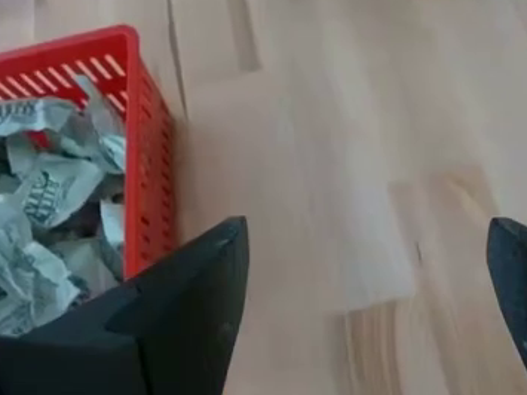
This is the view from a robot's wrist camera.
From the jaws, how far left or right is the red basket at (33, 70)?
0.143 metres to the left
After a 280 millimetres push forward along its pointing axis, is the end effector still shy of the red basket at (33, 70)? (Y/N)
N
